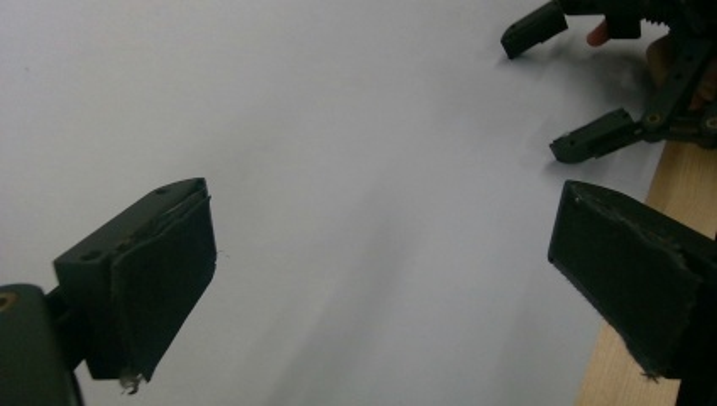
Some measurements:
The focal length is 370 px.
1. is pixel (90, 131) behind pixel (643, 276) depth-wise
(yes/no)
yes
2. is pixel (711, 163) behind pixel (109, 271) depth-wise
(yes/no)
yes
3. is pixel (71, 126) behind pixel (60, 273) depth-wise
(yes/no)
yes
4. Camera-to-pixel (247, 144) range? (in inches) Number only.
8.8
